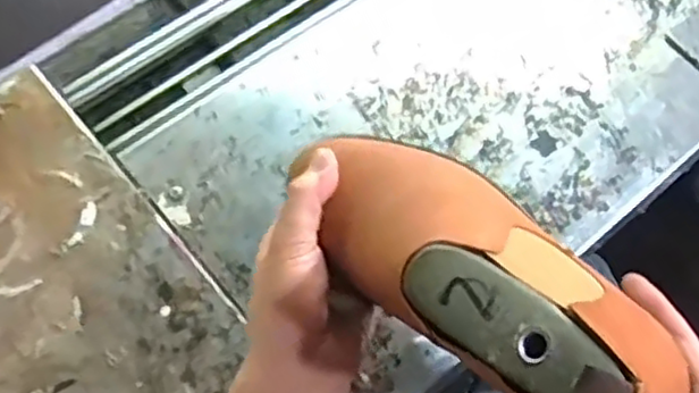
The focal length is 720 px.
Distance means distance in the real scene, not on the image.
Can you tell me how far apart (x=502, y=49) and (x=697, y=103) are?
6.87 inches

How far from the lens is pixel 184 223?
59.0cm

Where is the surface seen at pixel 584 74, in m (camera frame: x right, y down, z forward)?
(0.204, -0.106, 0.602)

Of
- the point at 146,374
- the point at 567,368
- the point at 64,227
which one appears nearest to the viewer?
the point at 567,368

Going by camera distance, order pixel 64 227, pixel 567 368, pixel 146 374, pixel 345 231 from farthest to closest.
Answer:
pixel 64 227 > pixel 146 374 > pixel 345 231 > pixel 567 368

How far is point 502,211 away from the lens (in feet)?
1.30

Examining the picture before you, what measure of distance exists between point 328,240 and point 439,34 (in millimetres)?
267

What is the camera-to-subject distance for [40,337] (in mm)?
563

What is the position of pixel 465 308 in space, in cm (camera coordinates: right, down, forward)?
(5.0, 4.7, 30.1)

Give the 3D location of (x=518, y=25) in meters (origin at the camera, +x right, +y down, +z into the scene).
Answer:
(0.151, -0.151, 0.630)

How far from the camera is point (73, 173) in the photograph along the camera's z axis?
617 millimetres

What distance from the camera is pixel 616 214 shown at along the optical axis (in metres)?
0.55

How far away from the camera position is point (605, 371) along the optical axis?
0.26 metres

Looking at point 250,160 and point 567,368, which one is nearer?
point 567,368

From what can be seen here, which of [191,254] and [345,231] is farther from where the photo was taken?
[191,254]

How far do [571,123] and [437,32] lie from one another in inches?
5.57

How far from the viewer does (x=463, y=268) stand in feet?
1.00

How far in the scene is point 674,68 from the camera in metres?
0.59

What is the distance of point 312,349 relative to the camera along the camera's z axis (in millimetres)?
428

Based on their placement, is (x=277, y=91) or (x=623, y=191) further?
(x=277, y=91)

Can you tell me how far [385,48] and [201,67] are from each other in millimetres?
363

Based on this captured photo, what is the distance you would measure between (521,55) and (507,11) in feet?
0.15

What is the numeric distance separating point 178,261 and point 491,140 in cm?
25.8
